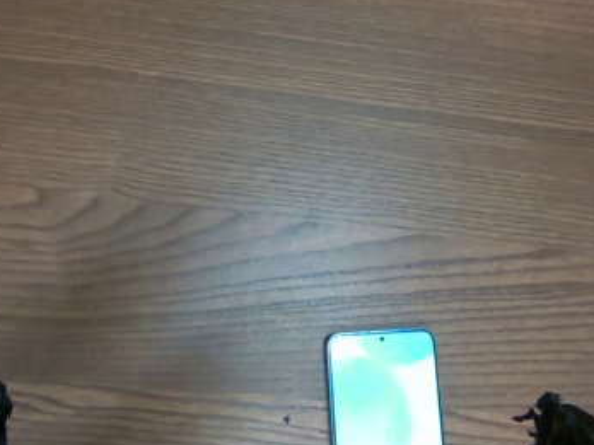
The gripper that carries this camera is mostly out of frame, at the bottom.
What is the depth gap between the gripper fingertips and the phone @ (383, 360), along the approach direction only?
The along-axis distance from the fingertips to the phone works out to 0.223 m.
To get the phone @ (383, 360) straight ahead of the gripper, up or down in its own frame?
To aim directly at the phone @ (383, 360), the end effector must shift, in its own frame, down.
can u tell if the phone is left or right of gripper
Relative to the end effector, the phone falls on the right.
